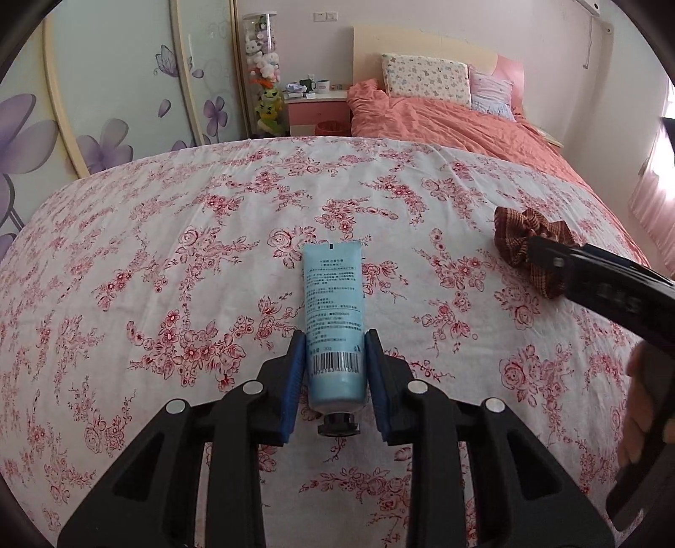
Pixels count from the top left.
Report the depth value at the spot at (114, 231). Roughly 7.6 in.
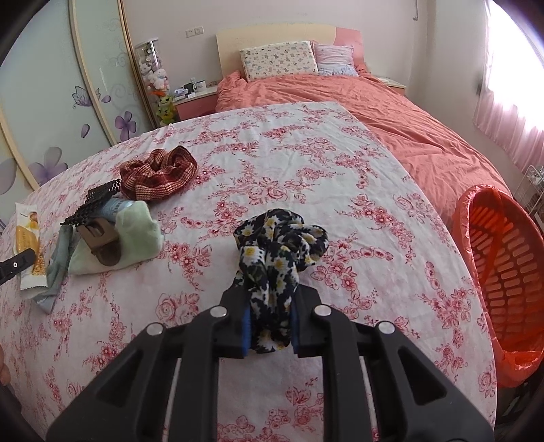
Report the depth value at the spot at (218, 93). Roughly 56.6 in.
